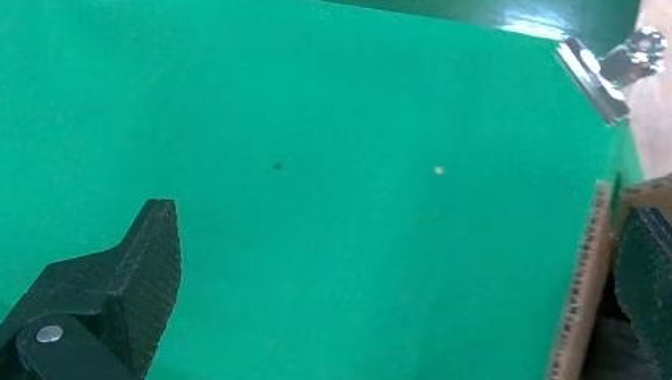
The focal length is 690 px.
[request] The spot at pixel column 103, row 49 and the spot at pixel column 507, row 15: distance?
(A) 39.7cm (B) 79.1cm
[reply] A
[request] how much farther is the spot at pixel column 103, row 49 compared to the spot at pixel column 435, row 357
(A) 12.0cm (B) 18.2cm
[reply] B
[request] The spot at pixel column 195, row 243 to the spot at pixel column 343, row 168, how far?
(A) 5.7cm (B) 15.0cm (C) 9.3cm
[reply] B
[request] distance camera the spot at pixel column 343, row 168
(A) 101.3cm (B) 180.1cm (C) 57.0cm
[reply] C
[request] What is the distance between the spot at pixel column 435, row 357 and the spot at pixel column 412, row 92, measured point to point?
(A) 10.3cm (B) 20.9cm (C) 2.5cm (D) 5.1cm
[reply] B
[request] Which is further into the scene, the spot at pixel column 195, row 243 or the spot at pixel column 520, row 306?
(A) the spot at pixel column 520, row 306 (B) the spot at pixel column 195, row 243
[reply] B
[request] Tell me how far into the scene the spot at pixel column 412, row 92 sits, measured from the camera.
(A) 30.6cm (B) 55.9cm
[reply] B
